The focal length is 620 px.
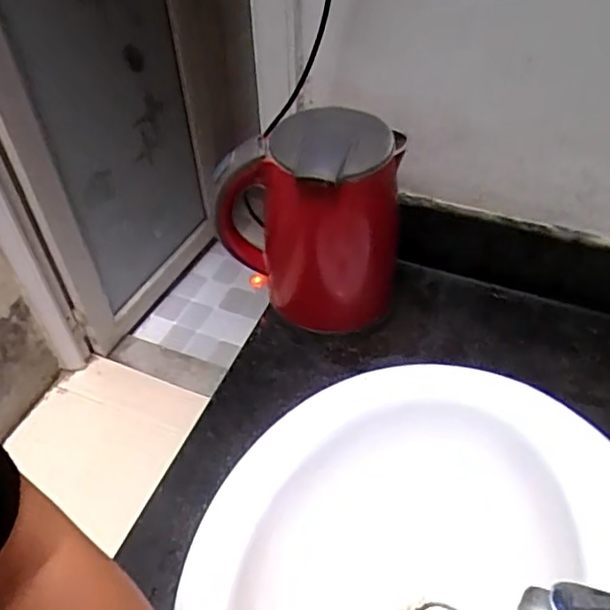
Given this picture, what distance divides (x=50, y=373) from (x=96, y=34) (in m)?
0.78

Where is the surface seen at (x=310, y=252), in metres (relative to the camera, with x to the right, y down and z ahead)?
(0.006, -0.062, 0.731)

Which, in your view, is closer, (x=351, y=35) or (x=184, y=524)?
(x=184, y=524)

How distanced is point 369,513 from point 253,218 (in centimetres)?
35.7

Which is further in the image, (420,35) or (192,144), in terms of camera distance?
(192,144)

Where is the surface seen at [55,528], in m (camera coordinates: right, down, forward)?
(-0.130, 0.117, 0.324)

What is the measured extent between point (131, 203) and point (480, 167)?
3.689 ft

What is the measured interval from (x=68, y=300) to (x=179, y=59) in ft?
2.01

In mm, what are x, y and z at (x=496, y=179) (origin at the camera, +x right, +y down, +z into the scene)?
(218, -143, 704)

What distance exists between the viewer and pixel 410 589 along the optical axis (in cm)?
67.2

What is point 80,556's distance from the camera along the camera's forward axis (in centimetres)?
32.9

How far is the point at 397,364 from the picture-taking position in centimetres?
71.8

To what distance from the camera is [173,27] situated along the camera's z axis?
1369mm

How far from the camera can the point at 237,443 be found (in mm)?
661

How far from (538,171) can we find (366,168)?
0.757 feet

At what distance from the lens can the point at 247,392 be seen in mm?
705

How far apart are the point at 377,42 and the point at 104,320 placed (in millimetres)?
1053

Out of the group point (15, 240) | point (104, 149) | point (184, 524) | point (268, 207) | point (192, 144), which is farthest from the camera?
point (192, 144)

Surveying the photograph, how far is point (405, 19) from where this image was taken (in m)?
0.60

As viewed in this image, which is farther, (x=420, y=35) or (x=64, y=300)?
(x=64, y=300)

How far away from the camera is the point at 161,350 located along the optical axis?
61.27 inches

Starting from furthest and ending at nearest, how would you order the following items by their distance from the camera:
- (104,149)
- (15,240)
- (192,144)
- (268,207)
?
(192,144), (104,149), (15,240), (268,207)

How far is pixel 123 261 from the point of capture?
1.71m
